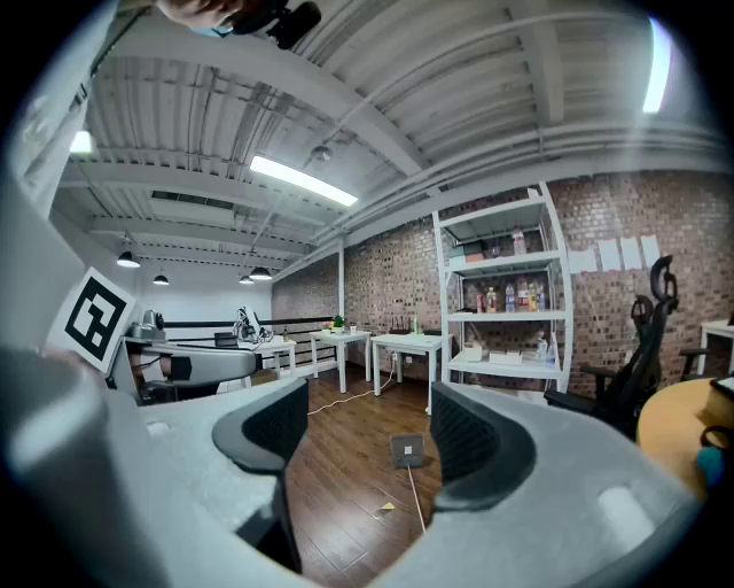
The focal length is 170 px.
3D distance between the dustpan @ (406, 448) and pixel (423, 178) = 265 cm
nearer to lens (pixel (380, 206) / pixel (487, 241)) = pixel (487, 241)
range to the dustpan @ (406, 448) = 92 cm
farthest of pixel (434, 170) and pixel (423, 178) = pixel (423, 178)
pixel (358, 154) z-depth = 178 cm
